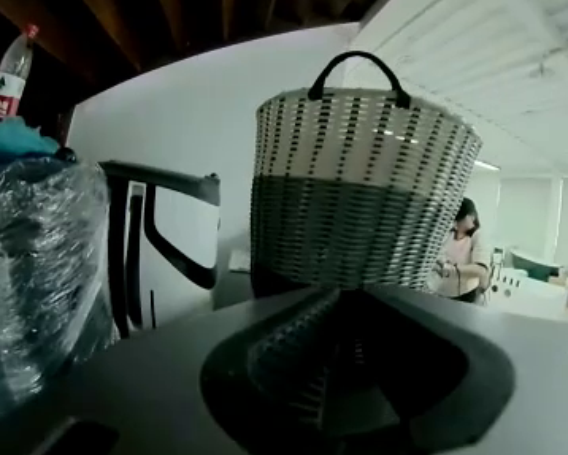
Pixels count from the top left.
- the basket at (357, 183) depth value: 0.302 meters.
- the spot at pixel (533, 99)–the basket at (357, 183) distance: 3.266 meters.
- nearest to cam (the spot at pixel (422, 276)|the spot at pixel (349, 116)): The spot at pixel (349, 116).
- viewer distance to the spot at pixel (184, 56): 1.271 meters.
- lens-to-spot at pixel (533, 99) distance: 1.515 meters.
- the spot at pixel (552, 254) range from camera: 3.202 meters.
